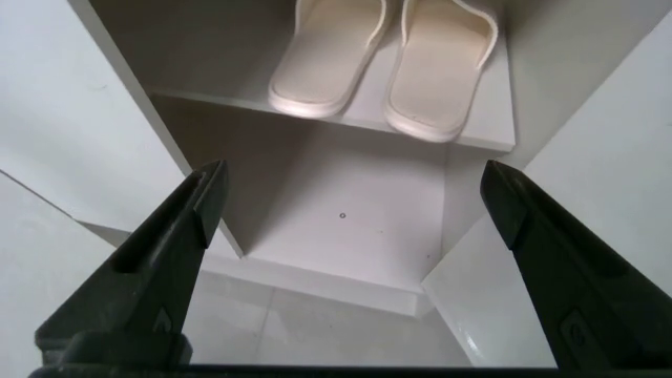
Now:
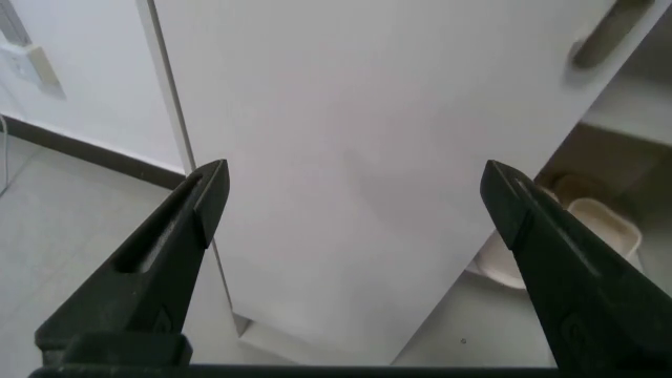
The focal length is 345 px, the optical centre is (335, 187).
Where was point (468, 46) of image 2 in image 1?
out of view
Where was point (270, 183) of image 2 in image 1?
out of view
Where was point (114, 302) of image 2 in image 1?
on the gripper
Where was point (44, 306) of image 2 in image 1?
out of view
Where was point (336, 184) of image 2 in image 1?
out of view
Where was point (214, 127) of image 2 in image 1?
out of view
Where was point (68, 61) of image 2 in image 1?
out of view
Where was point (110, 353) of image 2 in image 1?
on the gripper
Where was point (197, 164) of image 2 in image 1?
out of view
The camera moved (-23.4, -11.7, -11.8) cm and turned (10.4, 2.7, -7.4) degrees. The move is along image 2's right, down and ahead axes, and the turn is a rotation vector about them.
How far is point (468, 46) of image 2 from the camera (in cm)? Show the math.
Match in image 1: out of view, so can't triangulate
Estimated depth ~ 19.8 cm
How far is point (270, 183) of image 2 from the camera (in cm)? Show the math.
Match in image 1: out of view, so can't triangulate
Estimated depth ~ 33.1 cm
